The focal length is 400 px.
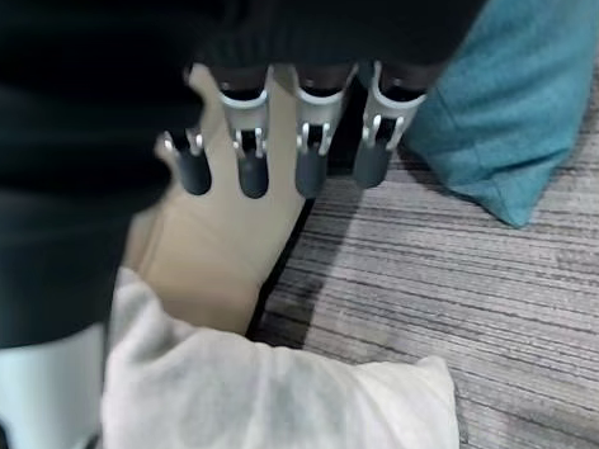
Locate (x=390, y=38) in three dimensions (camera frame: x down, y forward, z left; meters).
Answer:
(-0.034, 0.078, -0.017)

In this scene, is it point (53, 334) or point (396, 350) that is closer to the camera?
point (53, 334)

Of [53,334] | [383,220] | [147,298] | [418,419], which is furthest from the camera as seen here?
[383,220]

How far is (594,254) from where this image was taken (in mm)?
383

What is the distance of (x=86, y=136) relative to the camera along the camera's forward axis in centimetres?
5.2

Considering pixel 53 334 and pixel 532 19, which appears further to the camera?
pixel 532 19

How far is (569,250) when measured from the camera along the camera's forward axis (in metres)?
0.395

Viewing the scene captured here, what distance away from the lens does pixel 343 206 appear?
0.584m

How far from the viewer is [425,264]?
0.470 m

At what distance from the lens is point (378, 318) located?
0.469 m

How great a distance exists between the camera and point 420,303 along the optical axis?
0.450 metres

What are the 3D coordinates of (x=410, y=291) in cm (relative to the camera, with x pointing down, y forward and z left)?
(7.8, 46.5, -12.9)

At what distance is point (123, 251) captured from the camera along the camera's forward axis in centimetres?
7.1

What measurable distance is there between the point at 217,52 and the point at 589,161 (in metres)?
0.463

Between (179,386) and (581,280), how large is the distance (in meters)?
0.374

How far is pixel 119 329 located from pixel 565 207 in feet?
1.391

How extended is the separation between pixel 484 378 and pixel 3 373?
413 mm

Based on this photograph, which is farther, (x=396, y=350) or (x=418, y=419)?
(x=396, y=350)

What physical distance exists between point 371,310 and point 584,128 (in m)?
0.295

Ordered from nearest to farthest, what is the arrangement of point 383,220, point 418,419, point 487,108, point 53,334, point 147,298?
point 53,334, point 147,298, point 418,419, point 487,108, point 383,220

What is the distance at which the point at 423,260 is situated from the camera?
0.474 metres

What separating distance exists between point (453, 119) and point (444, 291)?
0.179 m

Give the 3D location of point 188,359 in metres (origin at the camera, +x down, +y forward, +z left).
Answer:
(0.069, 0.198, 0.057)
